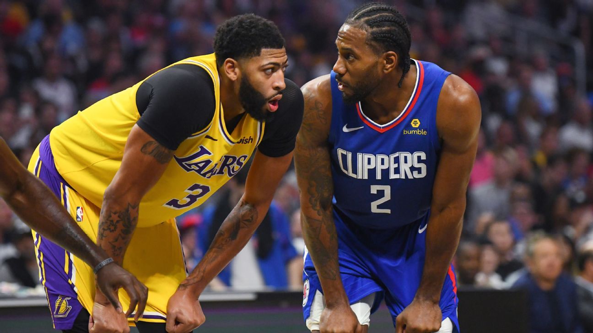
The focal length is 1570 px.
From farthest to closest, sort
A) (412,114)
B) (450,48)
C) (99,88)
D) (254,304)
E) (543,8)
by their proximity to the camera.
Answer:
(543,8)
(450,48)
(99,88)
(254,304)
(412,114)

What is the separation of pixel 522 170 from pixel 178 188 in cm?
1483

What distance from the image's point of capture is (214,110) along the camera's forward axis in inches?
256

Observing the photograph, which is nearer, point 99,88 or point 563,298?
point 563,298

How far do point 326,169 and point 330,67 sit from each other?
54.7ft

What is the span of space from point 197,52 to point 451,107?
1418 centimetres

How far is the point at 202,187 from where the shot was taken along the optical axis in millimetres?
7051

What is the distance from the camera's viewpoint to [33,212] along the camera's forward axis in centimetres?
589

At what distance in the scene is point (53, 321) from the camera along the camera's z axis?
6.84 m

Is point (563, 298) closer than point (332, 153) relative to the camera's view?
No

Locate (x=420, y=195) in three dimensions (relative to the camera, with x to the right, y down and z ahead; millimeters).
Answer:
(571, 132, 7234)

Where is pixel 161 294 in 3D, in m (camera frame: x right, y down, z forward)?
(-0.61, 0.58, 7.09)

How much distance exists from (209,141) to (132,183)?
1.51ft

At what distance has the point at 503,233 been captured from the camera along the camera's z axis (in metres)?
15.4

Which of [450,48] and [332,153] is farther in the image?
[450,48]

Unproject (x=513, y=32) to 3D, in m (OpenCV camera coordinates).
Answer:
(4.07, -2.52, 29.48)

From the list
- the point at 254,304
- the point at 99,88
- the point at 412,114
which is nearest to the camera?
the point at 412,114

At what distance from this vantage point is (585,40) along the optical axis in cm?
2922

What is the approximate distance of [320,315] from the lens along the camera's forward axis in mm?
7309

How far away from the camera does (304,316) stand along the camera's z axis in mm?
7621

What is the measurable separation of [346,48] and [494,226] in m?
9.10

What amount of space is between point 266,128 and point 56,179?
98 cm

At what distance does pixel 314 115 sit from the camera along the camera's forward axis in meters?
7.22
